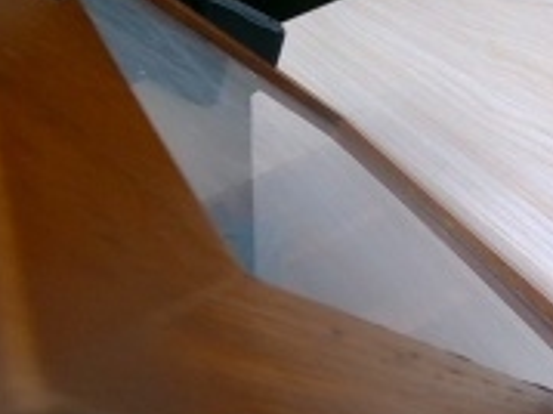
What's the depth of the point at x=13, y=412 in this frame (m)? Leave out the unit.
0.041
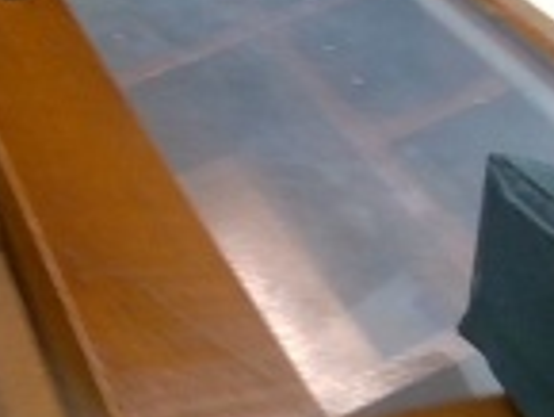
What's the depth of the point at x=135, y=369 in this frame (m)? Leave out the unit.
0.088
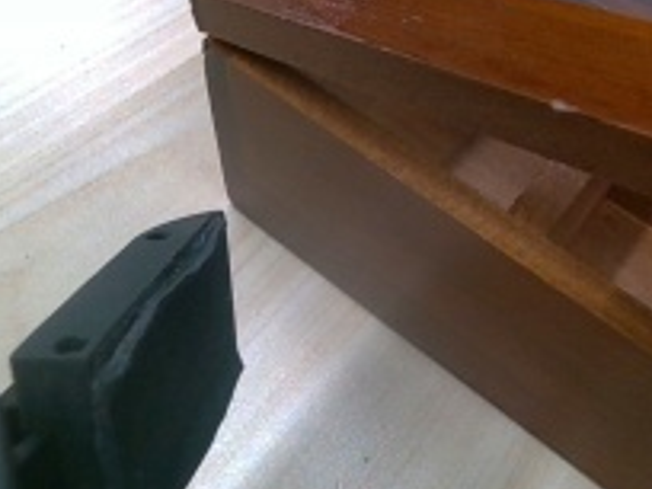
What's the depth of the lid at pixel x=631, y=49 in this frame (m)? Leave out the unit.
0.087
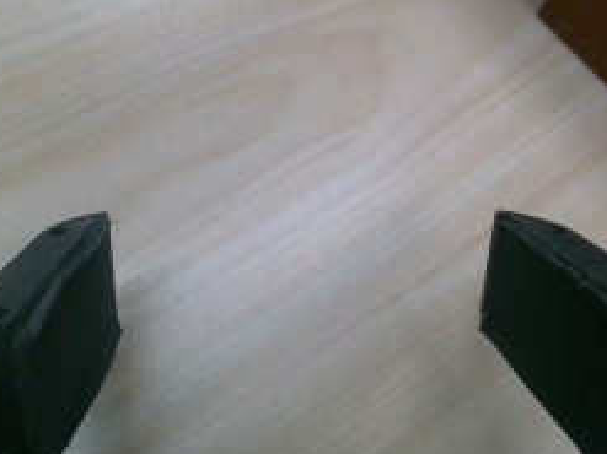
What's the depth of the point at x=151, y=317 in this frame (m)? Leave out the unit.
0.115
